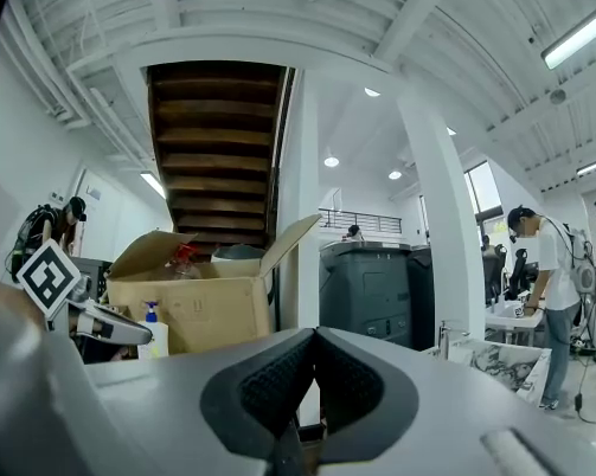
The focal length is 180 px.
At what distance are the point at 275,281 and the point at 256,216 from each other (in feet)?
3.470

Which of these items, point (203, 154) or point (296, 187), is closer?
point (296, 187)

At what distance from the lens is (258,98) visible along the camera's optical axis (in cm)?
140.1

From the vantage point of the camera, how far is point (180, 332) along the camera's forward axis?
432 millimetres

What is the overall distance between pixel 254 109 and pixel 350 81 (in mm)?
858

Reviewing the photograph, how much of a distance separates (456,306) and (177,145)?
2.628 meters

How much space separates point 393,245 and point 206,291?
915 mm

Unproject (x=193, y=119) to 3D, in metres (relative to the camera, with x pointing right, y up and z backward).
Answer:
(-1.005, 1.121, -1.424)

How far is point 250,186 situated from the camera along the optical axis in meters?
1.983

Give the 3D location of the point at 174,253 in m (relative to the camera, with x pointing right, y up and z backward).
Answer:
(-0.624, -0.076, -0.823)

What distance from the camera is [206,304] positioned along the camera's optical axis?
1.480 ft

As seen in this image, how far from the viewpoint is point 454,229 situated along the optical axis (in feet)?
2.561

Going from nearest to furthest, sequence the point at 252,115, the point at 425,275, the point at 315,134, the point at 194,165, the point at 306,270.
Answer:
the point at 306,270, the point at 315,134, the point at 425,275, the point at 252,115, the point at 194,165

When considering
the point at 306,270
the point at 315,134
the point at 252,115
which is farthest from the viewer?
the point at 252,115

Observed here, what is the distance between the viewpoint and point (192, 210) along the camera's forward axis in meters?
2.065

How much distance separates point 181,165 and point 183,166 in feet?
0.062

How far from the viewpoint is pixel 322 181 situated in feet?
17.439

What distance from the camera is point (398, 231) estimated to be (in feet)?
18.160

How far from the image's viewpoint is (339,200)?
17.755ft

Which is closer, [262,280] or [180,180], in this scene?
[262,280]

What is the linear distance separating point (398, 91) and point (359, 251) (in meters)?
1.432

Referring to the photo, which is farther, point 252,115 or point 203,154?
point 203,154

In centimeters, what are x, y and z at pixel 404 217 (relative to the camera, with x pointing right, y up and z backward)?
(368.4, 75.0, -556.0)
